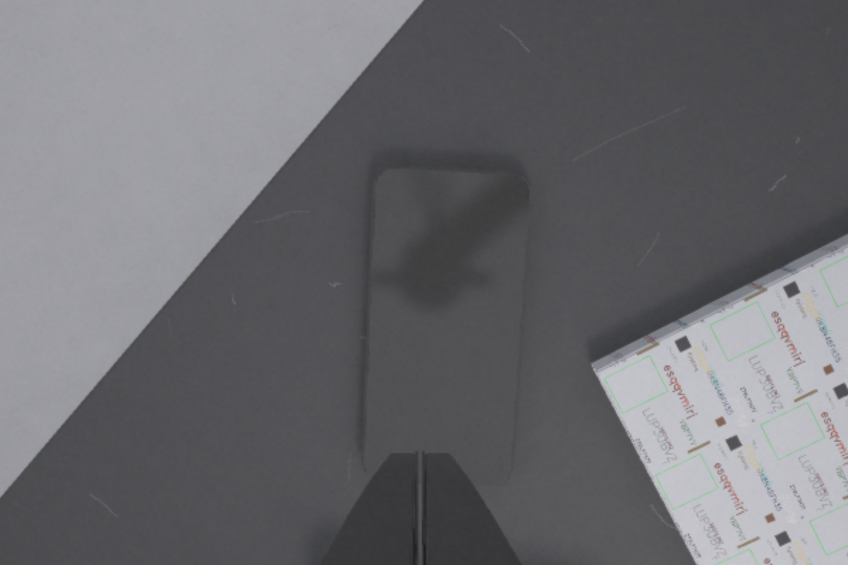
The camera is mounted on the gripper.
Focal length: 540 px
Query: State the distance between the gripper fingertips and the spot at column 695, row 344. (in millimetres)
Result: Roughly 171 millimetres.
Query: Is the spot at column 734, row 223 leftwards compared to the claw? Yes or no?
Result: no
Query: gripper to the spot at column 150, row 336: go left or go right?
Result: It's left for the spot at column 150, row 336.
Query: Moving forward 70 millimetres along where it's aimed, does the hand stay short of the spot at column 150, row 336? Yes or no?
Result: yes
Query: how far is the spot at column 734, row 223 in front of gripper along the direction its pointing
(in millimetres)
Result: I'd say 122 millimetres.
